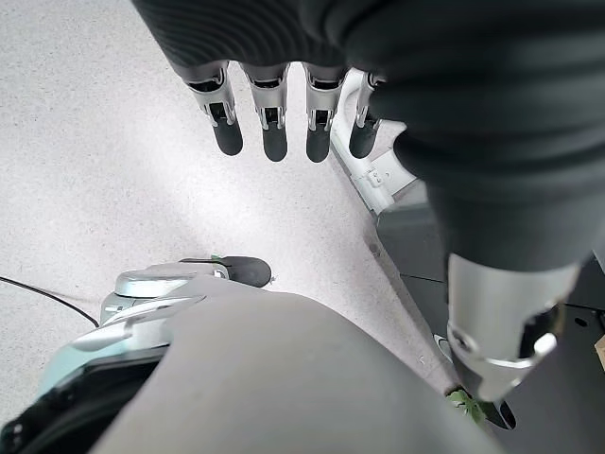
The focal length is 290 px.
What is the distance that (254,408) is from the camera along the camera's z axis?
0.282 feet

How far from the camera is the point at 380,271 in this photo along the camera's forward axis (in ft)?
2.189

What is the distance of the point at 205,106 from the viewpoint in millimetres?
138

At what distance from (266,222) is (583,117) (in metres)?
0.570

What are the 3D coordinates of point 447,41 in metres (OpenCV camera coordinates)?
(0.022, -0.032, 0.047)

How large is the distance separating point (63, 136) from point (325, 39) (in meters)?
0.648

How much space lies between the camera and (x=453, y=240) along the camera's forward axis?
2.83 inches

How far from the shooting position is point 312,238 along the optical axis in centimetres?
62.3

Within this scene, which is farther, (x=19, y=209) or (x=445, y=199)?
(x=19, y=209)

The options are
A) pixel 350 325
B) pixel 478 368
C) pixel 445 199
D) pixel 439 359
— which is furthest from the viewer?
pixel 439 359

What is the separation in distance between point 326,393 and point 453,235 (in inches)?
2.43

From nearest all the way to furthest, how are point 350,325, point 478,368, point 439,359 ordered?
point 478,368 < point 350,325 < point 439,359

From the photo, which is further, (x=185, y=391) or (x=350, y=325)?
(x=350, y=325)

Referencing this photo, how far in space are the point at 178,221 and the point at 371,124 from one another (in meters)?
0.498

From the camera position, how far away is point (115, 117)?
1.775 ft

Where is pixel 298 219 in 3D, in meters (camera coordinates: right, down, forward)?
(-0.022, -0.049, 0.614)

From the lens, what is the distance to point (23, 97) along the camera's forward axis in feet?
1.664

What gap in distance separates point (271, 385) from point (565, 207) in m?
0.087

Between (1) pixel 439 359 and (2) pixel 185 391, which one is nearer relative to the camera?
(2) pixel 185 391

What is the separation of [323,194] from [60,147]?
48.4 cm

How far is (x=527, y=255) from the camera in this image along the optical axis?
6.3cm

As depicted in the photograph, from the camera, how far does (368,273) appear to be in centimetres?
66.0

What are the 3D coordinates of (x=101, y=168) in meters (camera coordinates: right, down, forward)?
(-0.375, -0.135, 0.538)
